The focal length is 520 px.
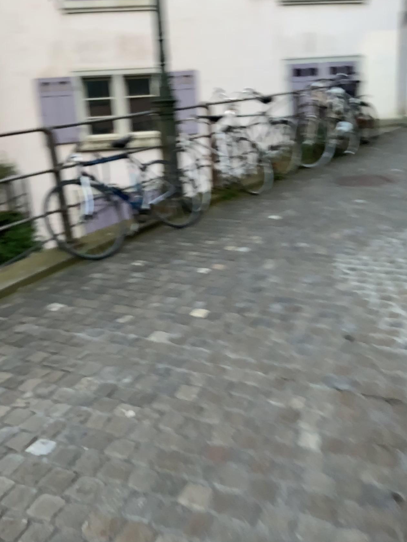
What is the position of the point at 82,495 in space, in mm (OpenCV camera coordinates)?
(-392, 730, 1690)

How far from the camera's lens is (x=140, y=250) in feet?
14.0

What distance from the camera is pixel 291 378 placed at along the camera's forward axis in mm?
2282

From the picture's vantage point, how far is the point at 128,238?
4627mm

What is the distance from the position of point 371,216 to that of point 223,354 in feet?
8.87

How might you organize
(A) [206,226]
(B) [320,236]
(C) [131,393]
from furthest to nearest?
1. (A) [206,226]
2. (B) [320,236]
3. (C) [131,393]

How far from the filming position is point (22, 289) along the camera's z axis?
3550mm

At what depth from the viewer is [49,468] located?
182 centimetres

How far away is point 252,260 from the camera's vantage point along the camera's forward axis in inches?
151

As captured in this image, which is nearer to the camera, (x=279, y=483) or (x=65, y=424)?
(x=279, y=483)

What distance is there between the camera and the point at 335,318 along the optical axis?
281cm

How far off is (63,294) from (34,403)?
1298 millimetres

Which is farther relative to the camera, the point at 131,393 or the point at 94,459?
the point at 131,393

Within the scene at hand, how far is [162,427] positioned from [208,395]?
0.27m

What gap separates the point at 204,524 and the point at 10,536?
1.90 feet

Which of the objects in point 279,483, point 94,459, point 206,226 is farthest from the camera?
point 206,226

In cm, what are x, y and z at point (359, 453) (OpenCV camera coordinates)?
(54, 63, 179)

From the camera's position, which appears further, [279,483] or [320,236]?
[320,236]

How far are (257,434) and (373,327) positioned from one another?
105cm

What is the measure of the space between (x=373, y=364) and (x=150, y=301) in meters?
1.42

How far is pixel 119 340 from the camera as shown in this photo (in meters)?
2.73

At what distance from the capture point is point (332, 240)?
4.11 meters

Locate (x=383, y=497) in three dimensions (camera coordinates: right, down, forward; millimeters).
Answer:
(553, 696, 1601)
